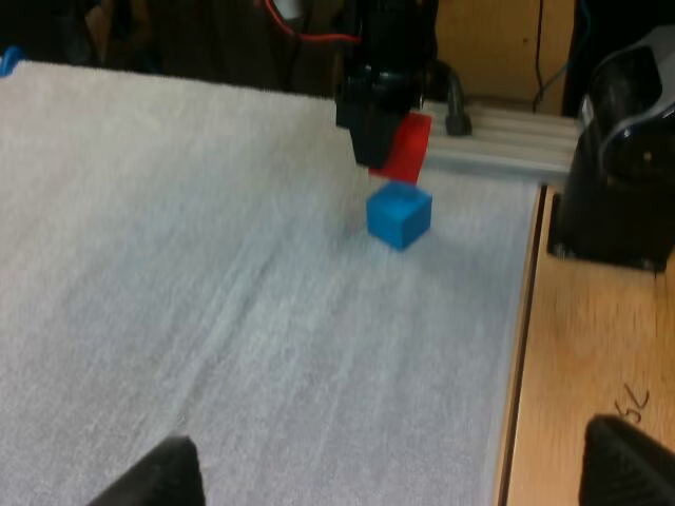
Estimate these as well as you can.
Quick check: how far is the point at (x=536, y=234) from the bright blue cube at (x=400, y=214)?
4.6 in

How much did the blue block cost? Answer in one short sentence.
The photo doesn't show what the blue block cost, so I can't tell.

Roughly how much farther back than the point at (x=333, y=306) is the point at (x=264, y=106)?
Just about 6.4 in.

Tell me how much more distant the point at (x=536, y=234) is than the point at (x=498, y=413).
About 4.2 in.

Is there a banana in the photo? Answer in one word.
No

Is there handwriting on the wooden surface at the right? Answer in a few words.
Yes, there are dark marks.

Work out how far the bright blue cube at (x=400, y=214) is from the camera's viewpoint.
20.3 in from the camera.

